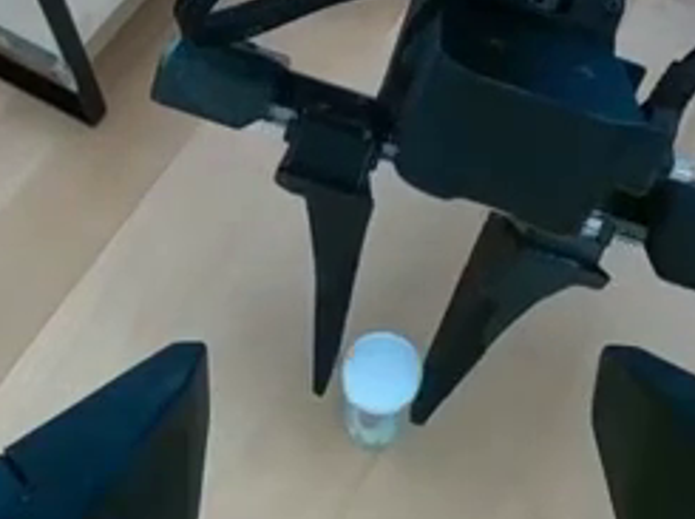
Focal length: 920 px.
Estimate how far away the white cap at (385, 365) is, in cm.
30.3
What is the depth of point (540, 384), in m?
0.358
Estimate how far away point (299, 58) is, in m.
0.428
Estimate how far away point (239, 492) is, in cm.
33.9
